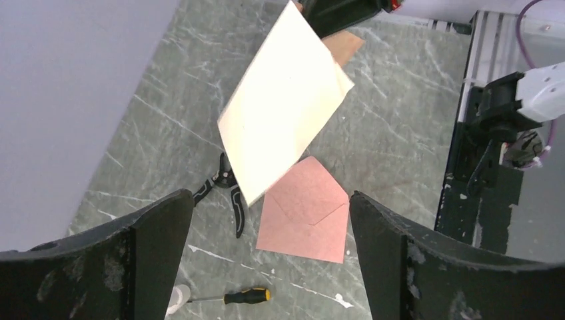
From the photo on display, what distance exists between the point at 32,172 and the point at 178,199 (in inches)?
22.37

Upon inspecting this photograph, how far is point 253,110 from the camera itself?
0.835 ft

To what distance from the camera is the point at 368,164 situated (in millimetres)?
566

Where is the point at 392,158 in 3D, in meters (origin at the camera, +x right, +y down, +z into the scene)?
(0.218, -0.007, 0.563)

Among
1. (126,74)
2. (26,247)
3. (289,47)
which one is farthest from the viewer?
(126,74)

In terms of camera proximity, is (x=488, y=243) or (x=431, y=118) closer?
(x=488, y=243)

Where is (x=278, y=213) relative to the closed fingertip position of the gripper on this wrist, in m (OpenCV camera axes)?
(0.000, 0.083, 0.411)

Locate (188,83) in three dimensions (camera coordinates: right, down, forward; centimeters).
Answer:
(-22.1, -18.6, 67.6)

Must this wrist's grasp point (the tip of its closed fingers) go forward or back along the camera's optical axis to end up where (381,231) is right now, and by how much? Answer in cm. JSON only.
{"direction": "back", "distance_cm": 4.7}

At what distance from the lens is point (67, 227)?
2.016 feet

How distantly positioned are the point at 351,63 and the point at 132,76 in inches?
20.08

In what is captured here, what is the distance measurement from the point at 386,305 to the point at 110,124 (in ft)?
2.349

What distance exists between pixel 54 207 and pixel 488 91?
0.829 meters

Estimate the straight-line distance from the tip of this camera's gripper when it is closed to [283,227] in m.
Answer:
0.416

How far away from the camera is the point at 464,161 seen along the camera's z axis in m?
0.537

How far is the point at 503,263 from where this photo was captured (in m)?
0.061

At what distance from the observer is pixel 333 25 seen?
9.77 inches

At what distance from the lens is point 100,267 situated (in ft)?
0.242

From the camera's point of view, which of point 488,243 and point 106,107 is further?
point 106,107

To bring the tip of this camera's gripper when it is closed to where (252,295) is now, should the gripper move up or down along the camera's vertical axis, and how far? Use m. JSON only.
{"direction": "down", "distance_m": 0.217}

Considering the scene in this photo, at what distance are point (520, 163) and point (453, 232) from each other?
18.3cm

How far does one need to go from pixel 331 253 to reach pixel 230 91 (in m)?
0.409

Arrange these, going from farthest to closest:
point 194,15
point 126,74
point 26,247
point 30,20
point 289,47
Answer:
point 194,15, point 126,74, point 26,247, point 30,20, point 289,47

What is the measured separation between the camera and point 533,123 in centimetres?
41.7

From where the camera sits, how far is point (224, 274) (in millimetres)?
542

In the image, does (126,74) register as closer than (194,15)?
Yes

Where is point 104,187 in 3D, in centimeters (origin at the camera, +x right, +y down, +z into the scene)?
(-38.9, 5.7, 62.7)
